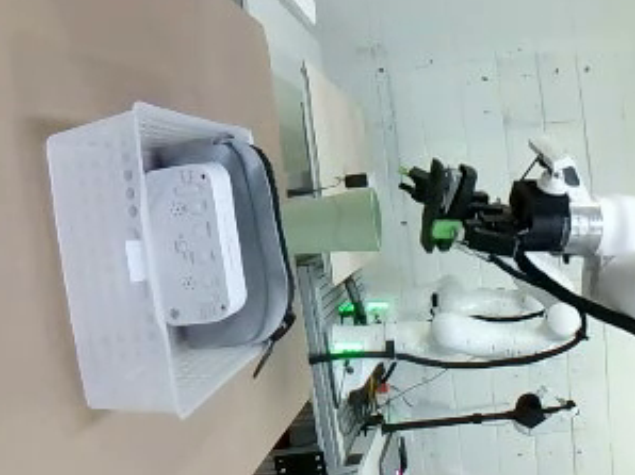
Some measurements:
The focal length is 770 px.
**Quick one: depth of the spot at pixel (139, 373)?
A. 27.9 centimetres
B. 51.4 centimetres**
B. 51.4 centimetres

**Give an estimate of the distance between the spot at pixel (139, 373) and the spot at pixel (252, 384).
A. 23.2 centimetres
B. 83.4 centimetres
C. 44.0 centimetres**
C. 44.0 centimetres

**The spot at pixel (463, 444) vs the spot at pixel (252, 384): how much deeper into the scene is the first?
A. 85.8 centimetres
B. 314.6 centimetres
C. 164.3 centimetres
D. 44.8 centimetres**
B. 314.6 centimetres

